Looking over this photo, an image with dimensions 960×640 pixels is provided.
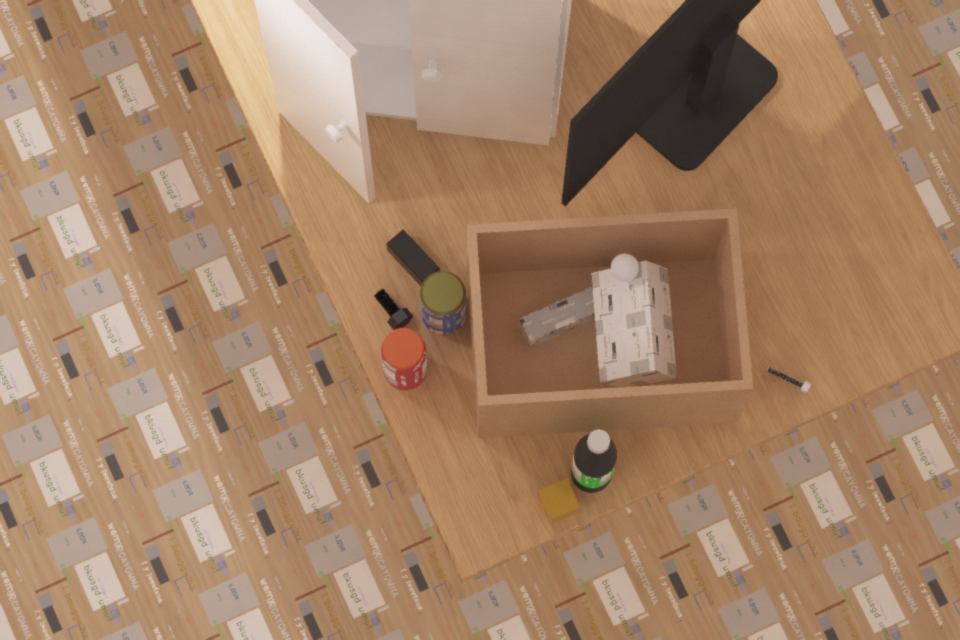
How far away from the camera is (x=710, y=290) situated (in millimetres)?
3916

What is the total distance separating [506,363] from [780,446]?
2.976ft

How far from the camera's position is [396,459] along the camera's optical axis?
4.629m

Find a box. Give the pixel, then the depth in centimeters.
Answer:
[634,327], 376.7 centimeters

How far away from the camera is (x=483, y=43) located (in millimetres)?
3581

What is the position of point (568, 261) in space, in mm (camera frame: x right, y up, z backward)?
(130, 86, -3886)

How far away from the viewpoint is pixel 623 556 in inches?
180.62

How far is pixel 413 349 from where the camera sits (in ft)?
12.323

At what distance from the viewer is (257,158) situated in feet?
15.631

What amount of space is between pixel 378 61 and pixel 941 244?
0.885 meters

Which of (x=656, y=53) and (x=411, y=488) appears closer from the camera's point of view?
(x=656, y=53)

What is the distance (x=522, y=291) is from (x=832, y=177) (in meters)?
0.497

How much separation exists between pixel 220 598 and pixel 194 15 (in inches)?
42.17

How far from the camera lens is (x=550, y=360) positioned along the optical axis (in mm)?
3889

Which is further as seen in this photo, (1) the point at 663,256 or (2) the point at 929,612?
(2) the point at 929,612

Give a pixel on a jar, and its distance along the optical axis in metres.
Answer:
(404, 359), 3.752 metres

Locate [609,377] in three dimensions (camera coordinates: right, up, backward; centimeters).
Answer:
(18.5, -8.2, -377.5)

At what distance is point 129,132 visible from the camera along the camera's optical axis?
477.6 centimetres

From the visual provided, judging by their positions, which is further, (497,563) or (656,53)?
(497,563)
